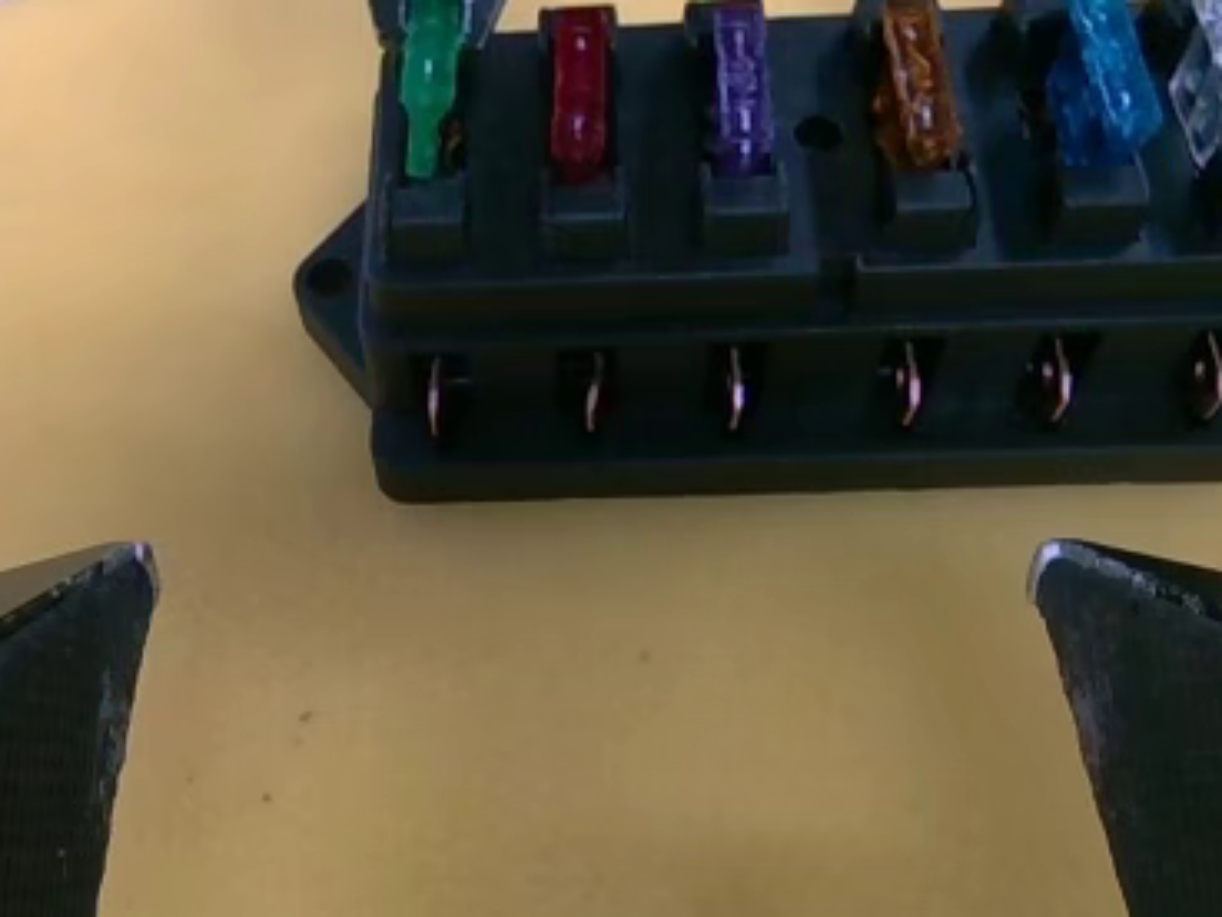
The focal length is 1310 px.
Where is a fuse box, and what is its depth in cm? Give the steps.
Location: (818, 317)
Opposite edges: (803, 18), (816, 490)
Size in the image = sqrt((816 - 803)^2 + (490 - 18)^2) = 472 px
Actual size ≈ 5.1 cm
Depth = focal length * actual size / size in the image = 1310 * 5.1 / 472 = 14.2 cm
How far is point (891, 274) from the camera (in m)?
0.126
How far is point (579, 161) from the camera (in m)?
0.125
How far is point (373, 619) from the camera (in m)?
0.136
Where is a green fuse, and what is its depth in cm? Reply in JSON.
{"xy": [436, 81], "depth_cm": 12.7}
